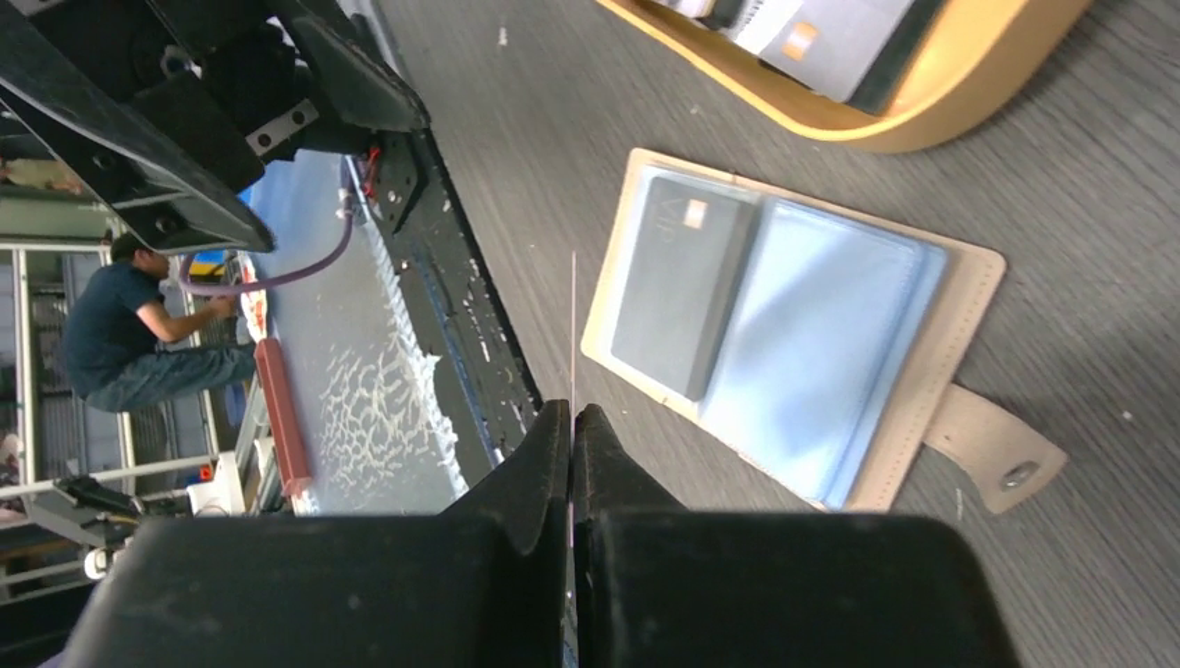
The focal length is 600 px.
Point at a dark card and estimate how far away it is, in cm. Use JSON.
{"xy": [682, 279], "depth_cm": 25.3}
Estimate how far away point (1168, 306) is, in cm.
14.7
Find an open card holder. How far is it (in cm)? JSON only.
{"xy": [793, 334], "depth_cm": 21.6}
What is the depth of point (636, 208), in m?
0.272
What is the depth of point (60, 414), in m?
3.202
